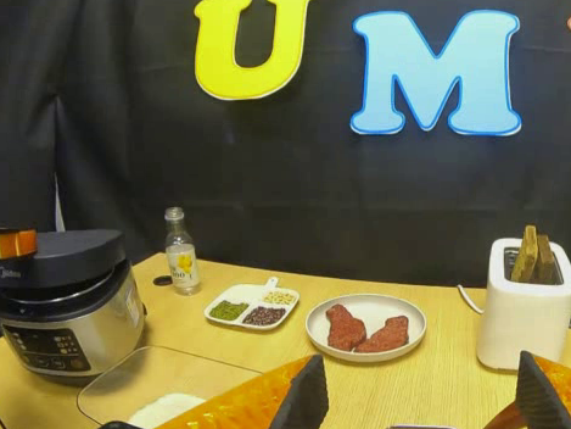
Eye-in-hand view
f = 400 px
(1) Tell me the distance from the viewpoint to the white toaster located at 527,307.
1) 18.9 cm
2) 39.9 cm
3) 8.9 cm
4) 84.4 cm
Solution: 2) 39.9 cm
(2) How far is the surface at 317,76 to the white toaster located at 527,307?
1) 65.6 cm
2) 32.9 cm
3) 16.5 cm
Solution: 1) 65.6 cm
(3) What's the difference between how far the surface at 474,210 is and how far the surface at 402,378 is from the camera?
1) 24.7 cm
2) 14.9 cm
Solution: 1) 24.7 cm
